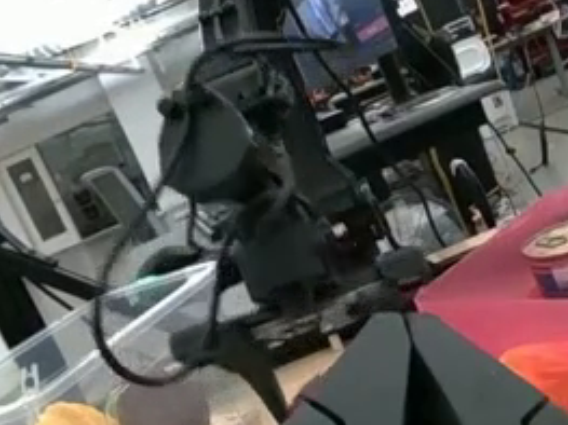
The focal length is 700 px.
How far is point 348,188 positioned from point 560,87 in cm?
474.5

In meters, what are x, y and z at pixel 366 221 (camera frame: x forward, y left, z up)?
(0.735, -0.087, -0.009)

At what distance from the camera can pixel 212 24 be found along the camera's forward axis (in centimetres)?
61.6

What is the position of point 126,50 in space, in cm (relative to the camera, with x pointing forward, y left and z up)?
(459.6, 99.8, 103.3)

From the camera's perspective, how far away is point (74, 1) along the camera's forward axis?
4.536 meters

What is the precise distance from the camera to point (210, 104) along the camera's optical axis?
44.7 cm

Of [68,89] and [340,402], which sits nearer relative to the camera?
[340,402]

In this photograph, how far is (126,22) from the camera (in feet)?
15.008

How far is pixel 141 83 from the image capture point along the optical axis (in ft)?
15.130

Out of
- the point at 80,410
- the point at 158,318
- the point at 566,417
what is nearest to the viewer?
the point at 566,417

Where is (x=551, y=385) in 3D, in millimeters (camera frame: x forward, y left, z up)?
(418, -164, -106)

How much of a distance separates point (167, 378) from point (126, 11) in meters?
4.375

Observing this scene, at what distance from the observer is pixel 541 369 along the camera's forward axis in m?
0.423

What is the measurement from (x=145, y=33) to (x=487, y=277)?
14.015 ft

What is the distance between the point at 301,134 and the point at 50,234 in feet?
13.653

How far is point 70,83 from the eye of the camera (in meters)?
4.596

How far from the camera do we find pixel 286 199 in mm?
490

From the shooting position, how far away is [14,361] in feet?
2.147

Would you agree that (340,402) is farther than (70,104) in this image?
No

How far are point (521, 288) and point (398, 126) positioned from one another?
24.29 inches

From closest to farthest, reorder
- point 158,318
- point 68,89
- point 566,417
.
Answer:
point 566,417
point 158,318
point 68,89

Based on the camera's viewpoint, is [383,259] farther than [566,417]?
Yes

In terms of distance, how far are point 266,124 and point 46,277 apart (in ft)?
1.205
